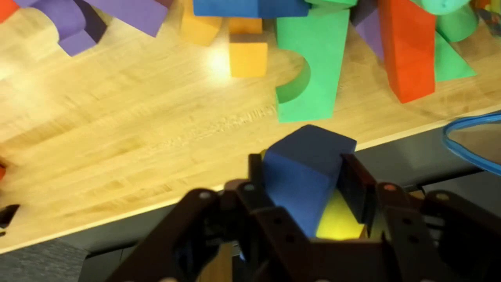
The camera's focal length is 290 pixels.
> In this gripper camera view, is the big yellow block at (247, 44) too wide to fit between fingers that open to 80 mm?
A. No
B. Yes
A
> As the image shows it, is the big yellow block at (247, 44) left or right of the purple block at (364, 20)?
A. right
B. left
B
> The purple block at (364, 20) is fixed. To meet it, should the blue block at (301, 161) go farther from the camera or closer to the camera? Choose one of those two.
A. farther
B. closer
A
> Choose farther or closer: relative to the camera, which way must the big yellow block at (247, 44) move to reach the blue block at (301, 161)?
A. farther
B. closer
B
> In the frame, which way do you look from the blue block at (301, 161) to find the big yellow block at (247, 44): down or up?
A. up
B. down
A
